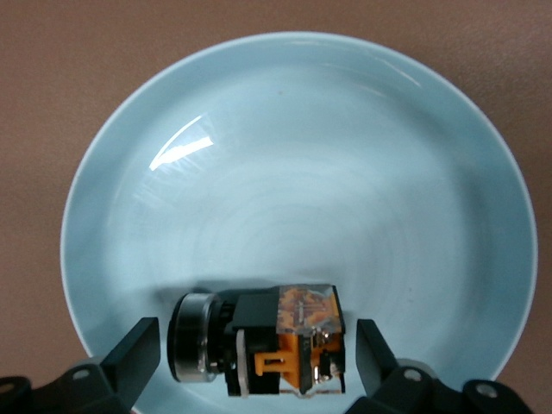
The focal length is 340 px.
- Can you tell me how I should move the hand, sideways, vertically and forward or back, to get to the plate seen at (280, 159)?
- The end effector reaches the plate with its fingertips after moving 0.4 inches right, 3.4 inches up and 0.9 inches back.
